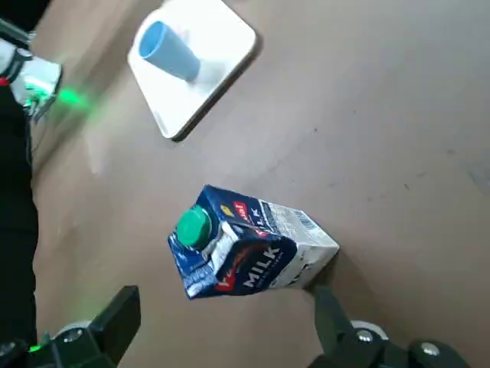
Input: Let's figure out how wide the upright milk carton at column 248, row 249 is. Use inches. Return JSON.
Output: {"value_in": 3.6}
